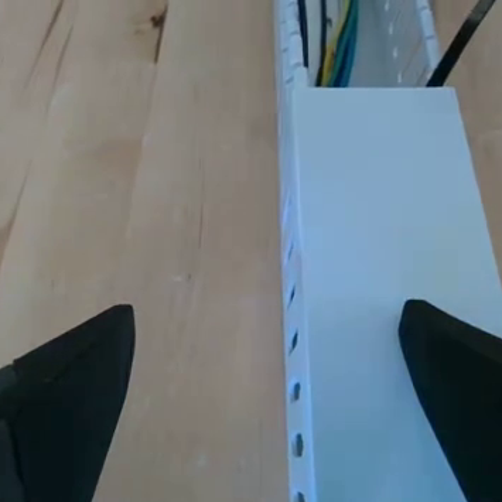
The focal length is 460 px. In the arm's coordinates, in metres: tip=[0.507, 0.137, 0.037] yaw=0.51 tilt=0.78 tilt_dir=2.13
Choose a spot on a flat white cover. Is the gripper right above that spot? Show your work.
Flat white cover: at (388, 283)
Where the gripper would land: (272, 368)
Gap right in the image ≈ 0.026 m
Gap up in the image ≈ 0.010 m
Image right, in the arm's axes = (cos(yaw), sin(yaw)) = (cos(0.51), sin(0.51)) = (0.873, 0.488)
Image up, in the arm's axes = (-sin(yaw), cos(yaw)) = (-0.488, 0.873)
Move = gap right × image right + gap up × image up = 0.026 × (0.873, 0.488) + 0.010 × (-0.488, 0.873) = (0.018, 0.021) m
New position = tip + move = (0.507, 0.137) + (0.018, 0.021) = (0.525, 0.158) m
Distance to move = √(0.018² + 0.021²) = 0.028 m
Lined up (within 0.02 m)? 0.028 ≥ 0.02, so no
